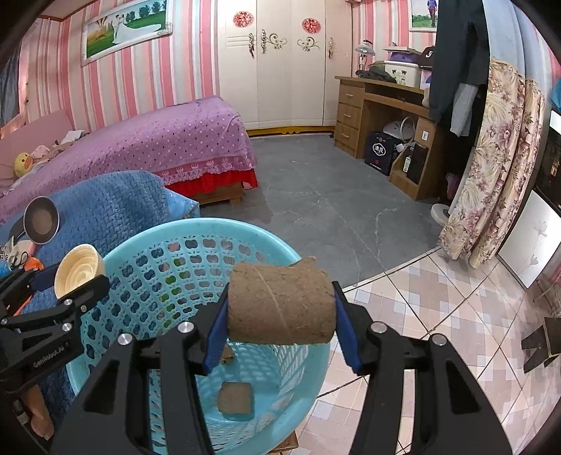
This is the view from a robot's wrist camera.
I want the one farther from the camera, the roll seen at (281, 305) or point (224, 145).
=> Point (224, 145), it's more distant.
whats closer to the camera point (127, 229) or point (333, 183)
=> That's point (127, 229).
Can you tell me which is farther away, point (264, 58) or point (304, 121)?
=> Point (304, 121) is the more distant one.
Estimate the real-world distance between point (304, 121) and the roll seen at (281, 305). (in metres)
=> Roughly 2.578 m.
